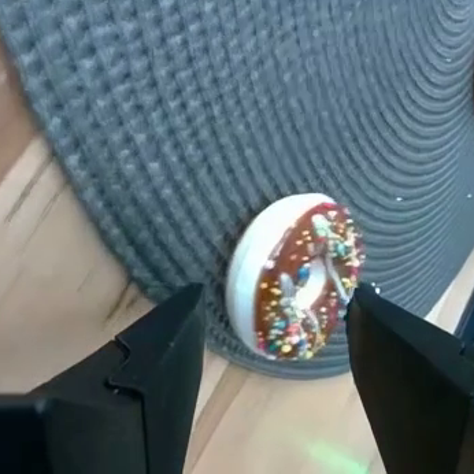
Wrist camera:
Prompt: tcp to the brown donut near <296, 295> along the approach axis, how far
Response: Roughly 0.3 inches

